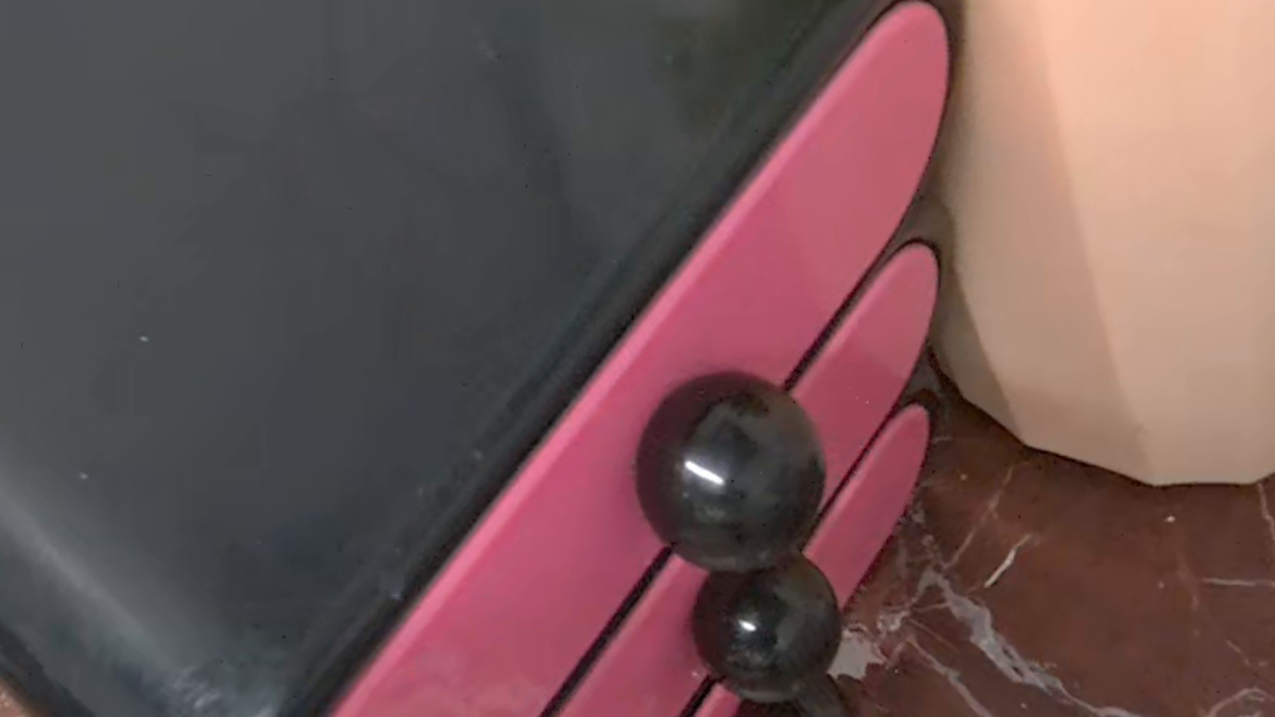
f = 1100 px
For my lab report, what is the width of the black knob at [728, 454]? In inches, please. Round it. Approx. 1 in.
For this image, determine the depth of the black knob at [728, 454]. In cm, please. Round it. Approx. 17 cm.
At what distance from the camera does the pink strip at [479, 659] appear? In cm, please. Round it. Approx. 17 cm.
